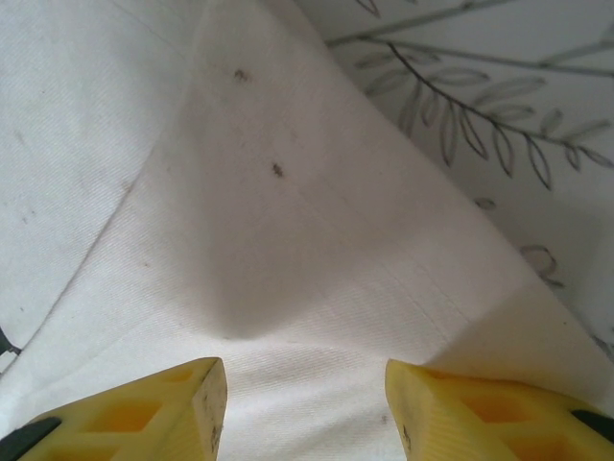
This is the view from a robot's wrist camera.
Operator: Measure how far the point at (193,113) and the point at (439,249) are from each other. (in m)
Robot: 0.056
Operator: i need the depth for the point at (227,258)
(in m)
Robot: 0.092
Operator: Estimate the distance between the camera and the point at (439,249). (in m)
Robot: 0.068
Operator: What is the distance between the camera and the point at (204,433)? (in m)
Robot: 0.077
